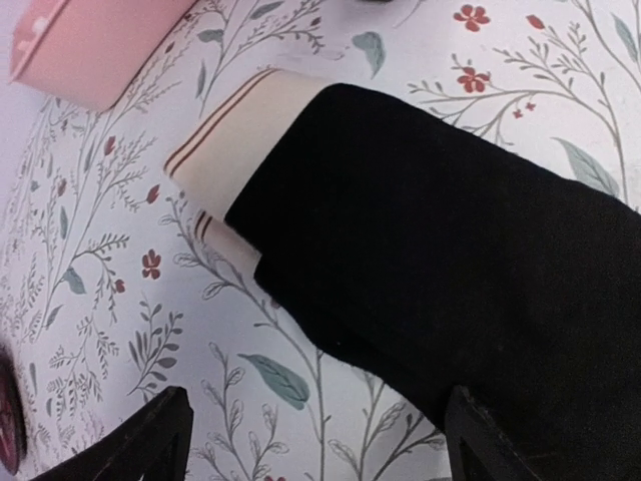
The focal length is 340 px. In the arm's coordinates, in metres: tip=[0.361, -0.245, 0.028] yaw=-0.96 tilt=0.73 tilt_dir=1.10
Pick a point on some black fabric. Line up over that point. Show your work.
Black fabric: pixel (435, 260)
Spot straight below the gripper: (345, 389)
Offset right in the picture ≈ 0.034 m
Offset up in the picture ≈ 0.045 m
Picture right, in the arm's axes = (cos(yaw), sin(yaw)) = (cos(-0.96), sin(-0.96)) = (0.574, -0.819)
Picture up, in the arm's axes = (-sin(yaw), cos(yaw)) = (0.819, 0.574)
Move = offset right · picture right + offset up · picture up = 0.034 · (0.574, -0.819) + 0.045 · (0.819, 0.574) = (0.056, -0.002) m
Target = tip + move = (0.361, -0.245) + (0.056, -0.002) = (0.417, -0.247) m
Length of the move = √(0.056² + (-0.002)²) = 0.056 m
Lined up to begin with (within 0.02 m)? 0.056 ≥ 0.02, so no
